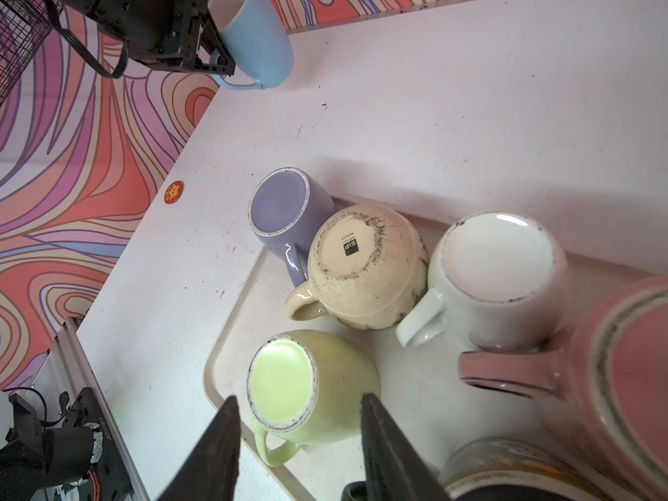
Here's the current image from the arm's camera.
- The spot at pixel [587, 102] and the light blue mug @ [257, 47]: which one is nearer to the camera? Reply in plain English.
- Of the light blue mug @ [257, 47] and the spot at pixel [587, 102], the one nearer the lens is the spot at pixel [587, 102].
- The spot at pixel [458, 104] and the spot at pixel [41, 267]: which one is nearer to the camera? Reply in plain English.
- Of the spot at pixel [41, 267] and the spot at pixel [458, 104], the one nearer the lens is the spot at pixel [458, 104].
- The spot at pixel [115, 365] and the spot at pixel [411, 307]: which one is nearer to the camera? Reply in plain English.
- Of the spot at pixel [411, 307] and the spot at pixel [115, 365], the one nearer the lens is the spot at pixel [411, 307].
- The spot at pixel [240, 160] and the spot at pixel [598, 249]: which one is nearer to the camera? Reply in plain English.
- Of the spot at pixel [598, 249] and the spot at pixel [240, 160], the one nearer the lens is the spot at pixel [598, 249].
